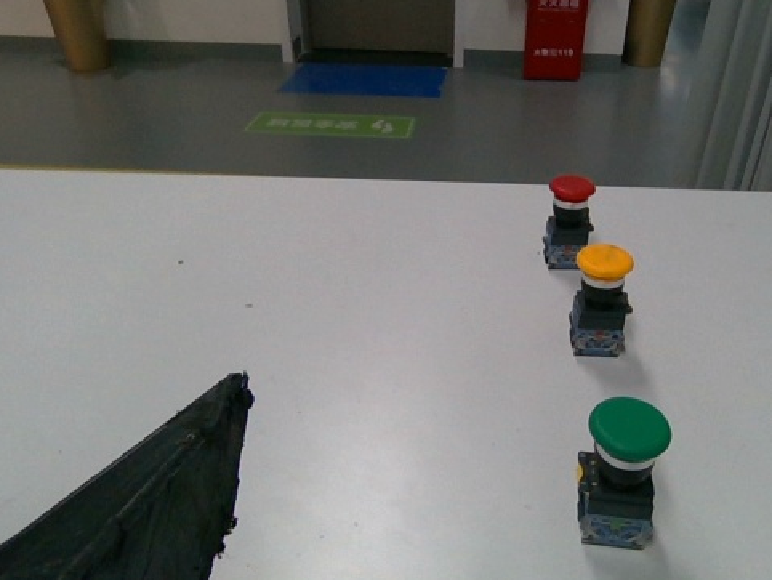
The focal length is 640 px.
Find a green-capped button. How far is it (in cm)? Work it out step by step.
Position in the image: (630, 428)
Edges: (590, 430), (670, 430)
Apparent size = 670 − 590 = 80 px
True size ≈ 3.6 cm
Depth = focal length × true size ÷ apparent size = 640 × 3.6 ÷ 80 = 28.8 cm
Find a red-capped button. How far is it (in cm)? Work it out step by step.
Position in the image: (569, 188)
Edges: (550, 189), (595, 189)
Apparent size = 595 − 550 = 45 px
True size ≈ 3.6 cm
Depth = focal length × true size ÷ apparent size = 640 × 3.6 ÷ 45 = 51.2 cm
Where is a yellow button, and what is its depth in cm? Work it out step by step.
Position in the image: (604, 261)
Edges: (577, 262), (633, 262)
Apparent size = 633 − 577 = 56 px
True size ≈ 3.6 cm
Depth = focal length × true size ÷ apparent size = 640 × 3.6 ÷ 56 = 41.1 cm
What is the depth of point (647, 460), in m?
0.28
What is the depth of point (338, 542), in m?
0.33
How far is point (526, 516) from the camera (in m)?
0.34
